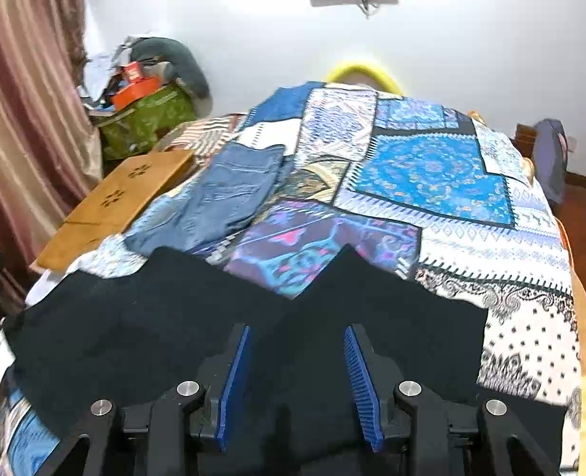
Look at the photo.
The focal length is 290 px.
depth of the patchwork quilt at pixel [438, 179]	44cm
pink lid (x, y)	Can't see any pink lid
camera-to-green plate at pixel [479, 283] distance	No green plate visible
